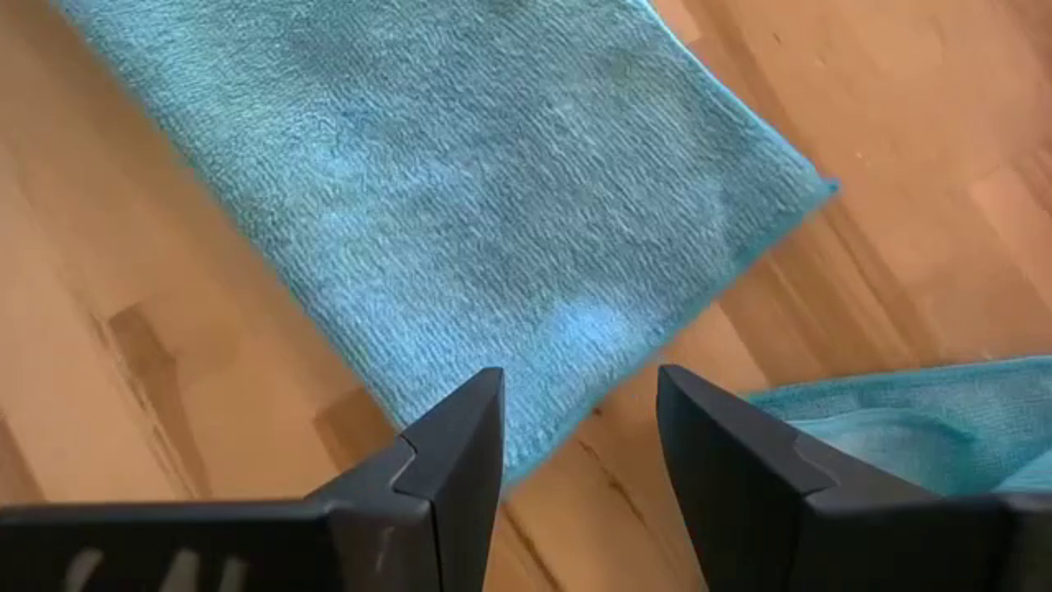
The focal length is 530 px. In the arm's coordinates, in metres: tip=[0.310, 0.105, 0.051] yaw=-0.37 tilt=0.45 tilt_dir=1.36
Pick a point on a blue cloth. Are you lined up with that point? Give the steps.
Blue cloth: at (947, 425)
Going straight down, the gripper lands at: (580, 373)
Gap right in the picture ~ 0.111 m
Gap up in the picture ~ -0.016 m
Picture right, in the arm's axes = (cos(yaw), sin(yaw)) = (cos(-0.37), sin(-0.37)) = (0.932, -0.362)
Picture up, in the arm's axes = (-sin(yaw), cos(yaw)) = (0.362, 0.932)
Move = gap right * picture right + gap up * picture up = 0.111 * (0.932, -0.362) + (-0.016) * (0.362, 0.932) = (0.098, -0.055) m
Goal = tip + move = (0.310, 0.105) + (0.098, -0.055) = (0.408, 0.050) m
Length of the move = sqrt(0.098**2 + (-0.055)**2) = 0.112 m
Lined up (within 0.02 m)? 0.112 >= 0.02, so no
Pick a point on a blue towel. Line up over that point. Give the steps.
Blue towel: at (505, 186)
Going straight down, the gripper lands at: (580, 373)
Gap right in the picture ~ -0.023 m
Gap up in the picture ~ 0.060 m
Picture right, in the arm's axes = (cos(yaw), sin(yaw)) = (cos(-0.37), sin(-0.37)) = (0.932, -0.362)
Picture up, in the arm's axes = (-sin(yaw), cos(yaw)) = (0.362, 0.932)
Move = gap right * picture right + gap up * picture up = -0.023 * (0.932, -0.362) + 0.060 * (0.362, 0.932) = (0.000, 0.064) m
Goal = tip + move = (0.310, 0.105) + (0.000, 0.064) = (0.310, 0.169) m
Length of the move = sqrt(0.000**2 + 0.064**2) = 0.064 m
Lined up already (within 0.02 m)? 0.064 >= 0.02, so no
